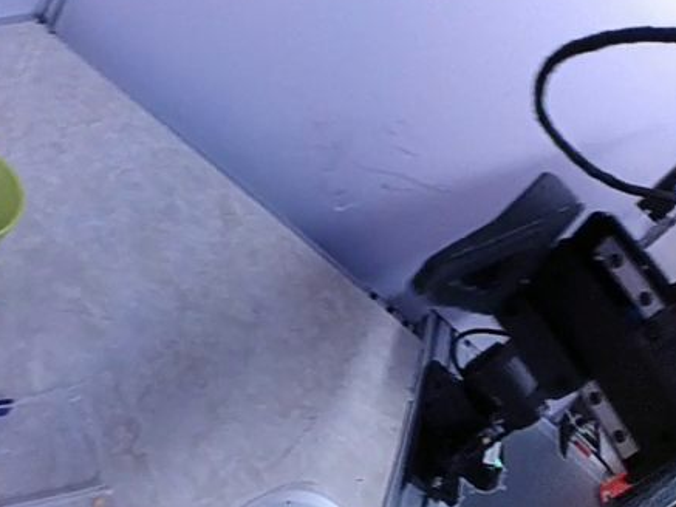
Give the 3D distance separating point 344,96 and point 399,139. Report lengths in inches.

3.6 in

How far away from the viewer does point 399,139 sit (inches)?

27.3 in

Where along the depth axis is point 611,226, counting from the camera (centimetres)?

20.4 cm

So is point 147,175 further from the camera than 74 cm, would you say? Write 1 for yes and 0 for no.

0

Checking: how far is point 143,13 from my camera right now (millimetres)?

695 mm

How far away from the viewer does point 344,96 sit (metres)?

0.687 m

